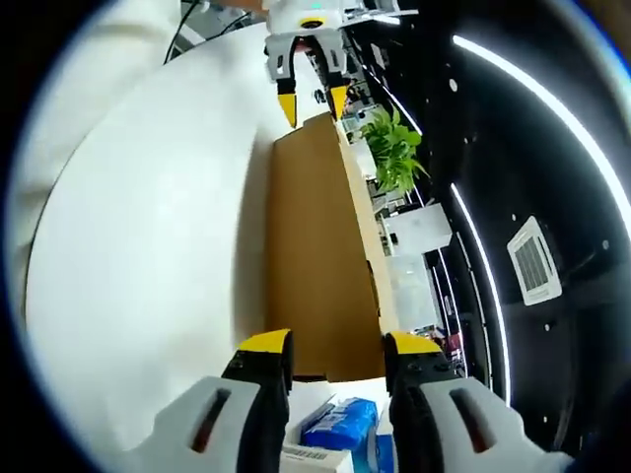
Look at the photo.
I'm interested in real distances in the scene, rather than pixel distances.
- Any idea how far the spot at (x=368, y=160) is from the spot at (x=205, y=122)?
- 69.6 centimeters
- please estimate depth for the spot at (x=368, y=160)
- 75.4 centimeters
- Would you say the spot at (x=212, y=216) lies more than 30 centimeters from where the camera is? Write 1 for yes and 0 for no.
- 0
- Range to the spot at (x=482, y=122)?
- 203.0 centimeters
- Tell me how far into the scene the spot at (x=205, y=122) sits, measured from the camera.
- 13.9 centimeters
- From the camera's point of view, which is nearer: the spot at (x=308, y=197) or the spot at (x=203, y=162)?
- the spot at (x=203, y=162)
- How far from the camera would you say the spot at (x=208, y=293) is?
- 11.2 centimeters
